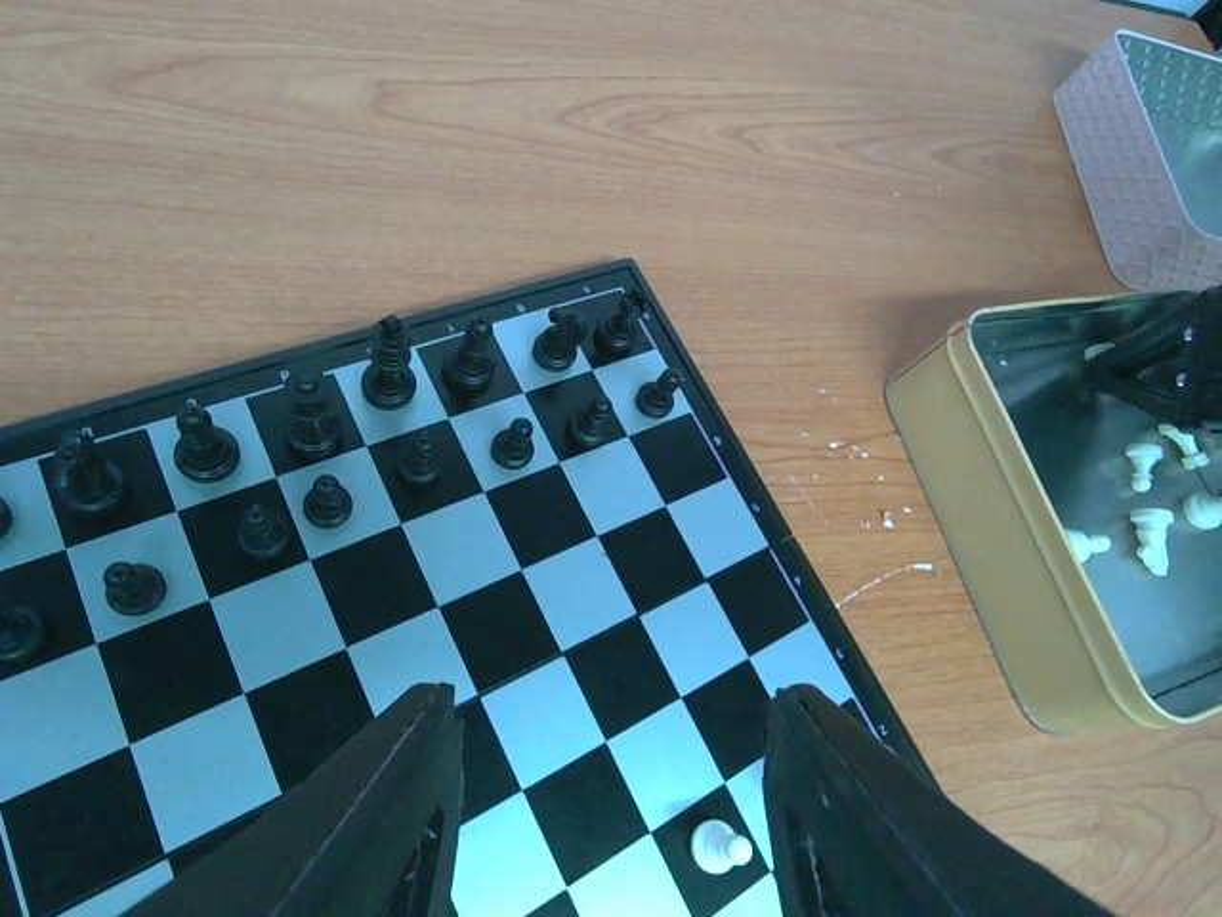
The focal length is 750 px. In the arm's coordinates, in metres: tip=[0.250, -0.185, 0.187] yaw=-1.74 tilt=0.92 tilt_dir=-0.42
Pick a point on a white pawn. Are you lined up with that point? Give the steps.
White pawn: at (718, 845)
Where the gripper would land if lowered straight down: (453, 782)
Gap right in the picture: about 0.084 m
Gap up in the picture: about -0.018 m
Picture right, in the arm's axes = (cos(yaw), sin(yaw)) = (cos(-1.74), sin(-1.74)) = (-0.168, -0.986)
Picture up, in the arm's axes = (-sin(yaw), cos(yaw)) = (0.986, -0.168)
Move = gap right * picture right + gap up * picture up = 0.084 * (-0.168, -0.986) + (-0.018) * (0.986, -0.168) = (-0.032, -0.080) m
Target = tip + move = (0.250, -0.185) + (-0.032, -0.080) = (0.218, -0.265) m
Distance to move = sqrt((-0.032)^2 + (-0.080)^2) = 0.086 m
Lined up (within 0.02 m)? 0.086 >= 0.02, so no
